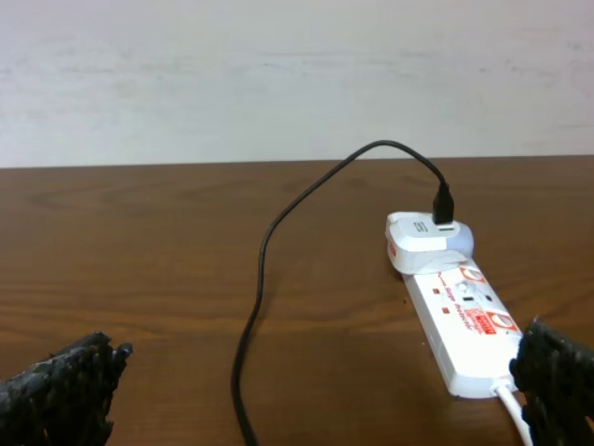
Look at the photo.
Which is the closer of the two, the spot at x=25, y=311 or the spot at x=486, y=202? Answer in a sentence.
The spot at x=25, y=311 is closer.
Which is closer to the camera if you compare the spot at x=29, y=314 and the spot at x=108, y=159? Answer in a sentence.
It's the spot at x=29, y=314.
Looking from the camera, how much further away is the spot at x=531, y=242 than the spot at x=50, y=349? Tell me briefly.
Roughly 10.6 cm.
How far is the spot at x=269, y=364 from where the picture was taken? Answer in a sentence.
It's roughly 30.1 cm from the lens.
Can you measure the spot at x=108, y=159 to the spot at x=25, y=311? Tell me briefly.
About 31.9 cm apart.
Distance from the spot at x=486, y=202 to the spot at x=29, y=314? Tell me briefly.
Around 50.8 cm, point to point.
